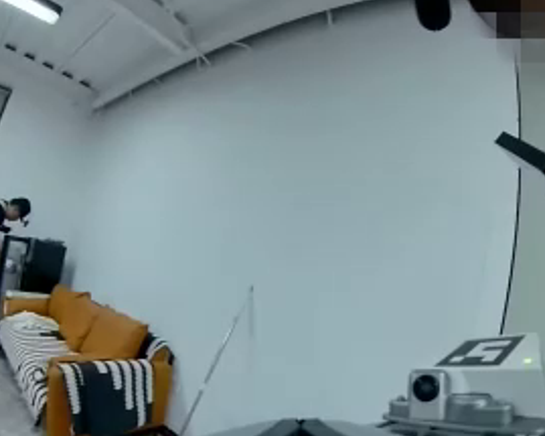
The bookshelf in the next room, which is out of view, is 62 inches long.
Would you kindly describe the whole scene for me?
This is a wide, tilted view of an indoor room with a large pale wall and a white ceiling with a lit lamp. An orange-brown sofa with cushions and black-and-white striped throws is at the lower left, with a person in a dark cap beyond it. A pale device with a dark round lens is at the lower right, and a thin pole leans against the wall.
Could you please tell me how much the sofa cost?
I'm sorry, but the photo can't tell me what the sofa cost.
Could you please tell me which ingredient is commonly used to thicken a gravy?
Flour or cornstarch
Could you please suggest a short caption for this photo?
Room with a large blank wall
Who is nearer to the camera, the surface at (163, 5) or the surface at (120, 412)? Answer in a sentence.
It looks like the surface at (120, 412) is nearer.
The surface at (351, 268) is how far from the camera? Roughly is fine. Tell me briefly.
1.3 metres or so.
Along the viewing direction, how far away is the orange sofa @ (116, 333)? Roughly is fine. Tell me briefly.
Estimated at 1.7 metres.
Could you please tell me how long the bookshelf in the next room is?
62 inches
